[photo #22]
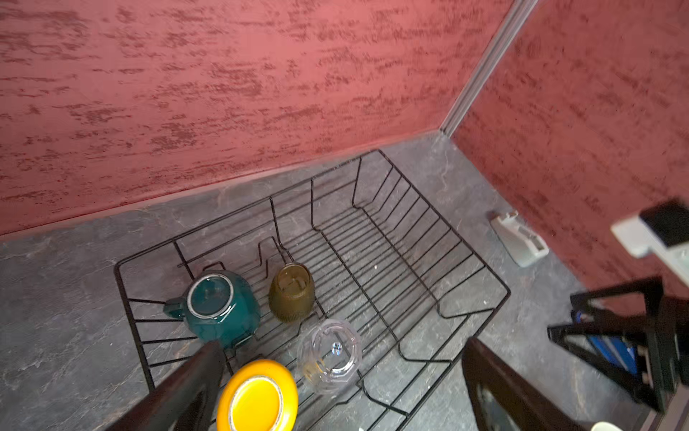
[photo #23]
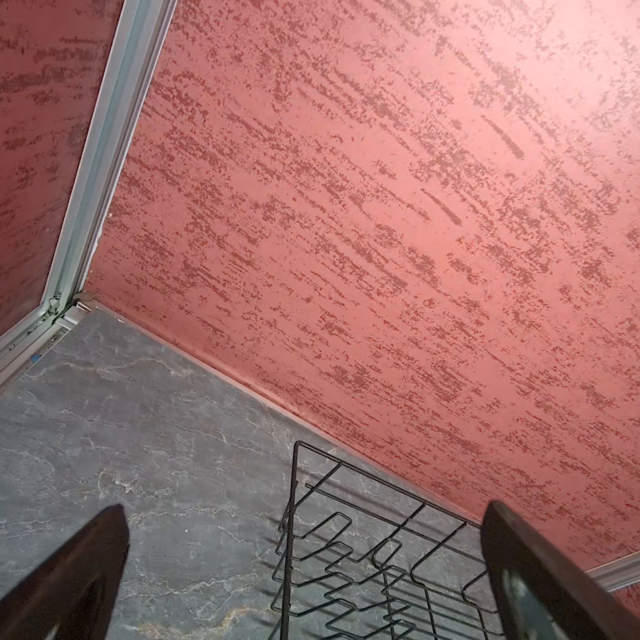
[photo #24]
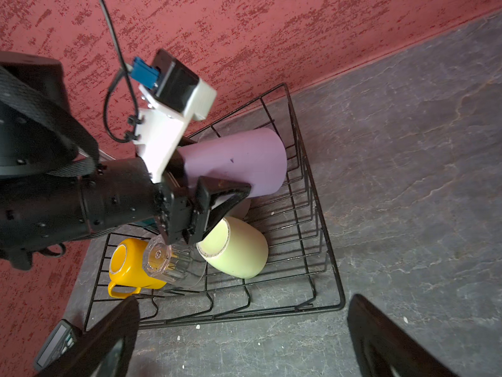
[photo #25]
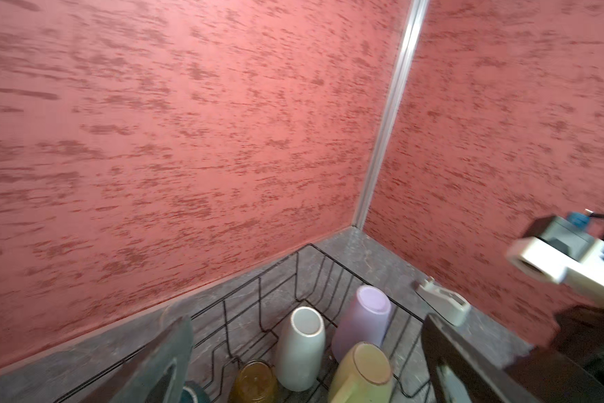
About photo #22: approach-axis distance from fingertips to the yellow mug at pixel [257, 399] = 3.0 inches
